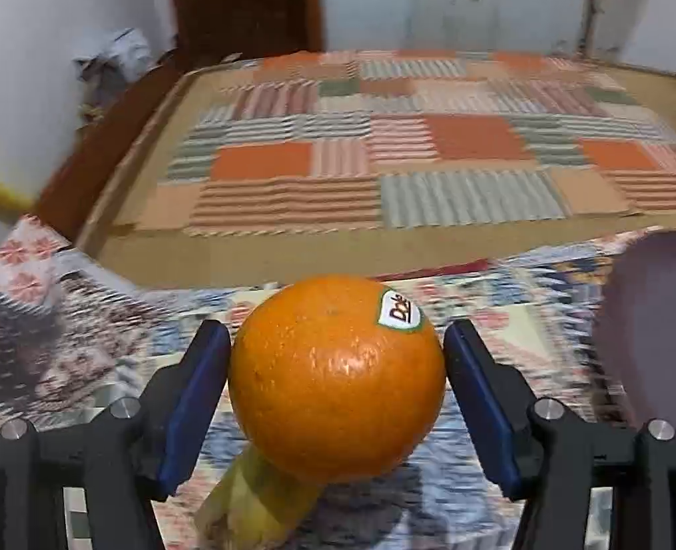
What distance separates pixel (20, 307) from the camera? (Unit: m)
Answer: Around 0.367 m.
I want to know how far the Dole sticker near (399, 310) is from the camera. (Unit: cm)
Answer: 11.4 cm or so.
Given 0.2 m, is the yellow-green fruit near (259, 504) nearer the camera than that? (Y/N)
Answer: Y.
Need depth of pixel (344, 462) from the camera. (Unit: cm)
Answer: Depth: 10.0 cm.
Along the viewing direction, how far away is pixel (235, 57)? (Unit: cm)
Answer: I'd say 232.6 cm.
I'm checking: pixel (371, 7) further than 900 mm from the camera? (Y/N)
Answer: Y.
